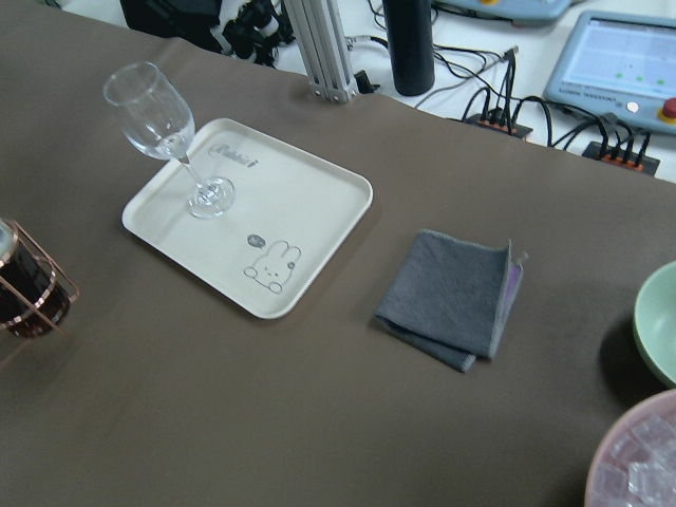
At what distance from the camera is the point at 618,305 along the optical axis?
508 millimetres

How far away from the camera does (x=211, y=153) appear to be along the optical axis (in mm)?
784

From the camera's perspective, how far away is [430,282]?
0.560m

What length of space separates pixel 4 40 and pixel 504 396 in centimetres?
139.3

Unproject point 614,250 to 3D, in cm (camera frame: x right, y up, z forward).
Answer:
(30.6, 0.1, 54.4)

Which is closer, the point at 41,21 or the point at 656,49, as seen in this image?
the point at 656,49

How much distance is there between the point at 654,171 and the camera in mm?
675

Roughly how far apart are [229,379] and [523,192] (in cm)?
42.3

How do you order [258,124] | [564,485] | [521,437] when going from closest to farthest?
1. [564,485]
2. [521,437]
3. [258,124]

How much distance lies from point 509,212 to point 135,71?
0.472 meters

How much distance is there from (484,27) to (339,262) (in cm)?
62.4

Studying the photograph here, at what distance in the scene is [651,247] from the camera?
0.537 metres

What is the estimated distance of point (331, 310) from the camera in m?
0.579

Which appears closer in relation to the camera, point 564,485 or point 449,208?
point 564,485

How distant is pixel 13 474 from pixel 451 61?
0.909 meters

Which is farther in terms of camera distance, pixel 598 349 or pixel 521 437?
pixel 598 349

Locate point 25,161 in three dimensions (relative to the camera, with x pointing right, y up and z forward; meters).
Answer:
(-0.571, 0.166, 0.888)

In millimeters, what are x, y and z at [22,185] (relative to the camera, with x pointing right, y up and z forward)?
(-552, 116, 849)

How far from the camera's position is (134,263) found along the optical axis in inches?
27.13

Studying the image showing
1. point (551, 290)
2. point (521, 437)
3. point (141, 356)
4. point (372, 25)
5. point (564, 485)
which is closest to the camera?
point (564, 485)

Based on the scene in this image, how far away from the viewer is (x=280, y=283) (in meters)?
0.615

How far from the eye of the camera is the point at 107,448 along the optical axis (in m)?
0.540

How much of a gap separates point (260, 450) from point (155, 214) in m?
0.397
